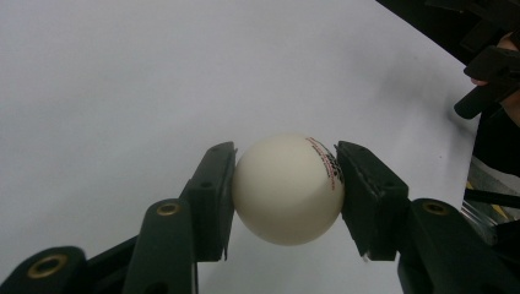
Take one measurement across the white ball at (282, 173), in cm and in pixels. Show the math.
Actual size ≈ 3.2 cm
Edges: (270, 137), (305, 241)
Size in the image = √((305 - 270)² + (241 - 137)²) = 110 px
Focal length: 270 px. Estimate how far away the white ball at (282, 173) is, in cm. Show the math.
Depth = focal length × actual size / size in the image = 270 × 3.2 / 110 = 7.9 cm
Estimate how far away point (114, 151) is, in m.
0.170
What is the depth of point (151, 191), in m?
0.165
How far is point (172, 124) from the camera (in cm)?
19.4
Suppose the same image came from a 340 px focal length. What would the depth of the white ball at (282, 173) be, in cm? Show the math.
Depth = focal length × actual size / size in the image = 340 × 3.2 / 110 = 9.9 cm
